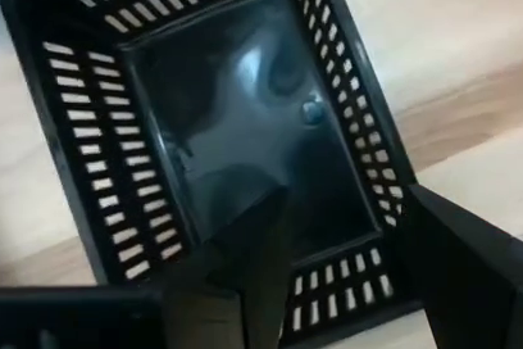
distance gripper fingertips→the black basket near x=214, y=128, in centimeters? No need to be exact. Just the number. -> 11
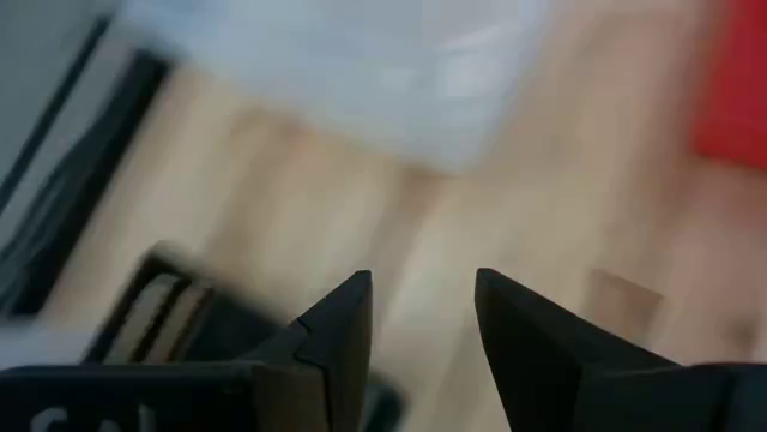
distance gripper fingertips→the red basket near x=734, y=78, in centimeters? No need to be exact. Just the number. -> 24
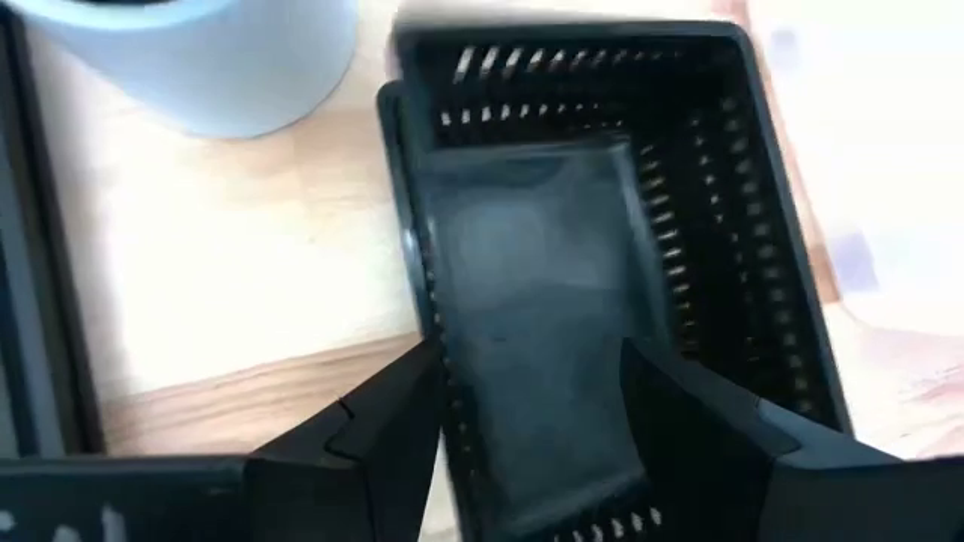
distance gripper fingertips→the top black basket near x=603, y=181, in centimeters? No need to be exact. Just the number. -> 12
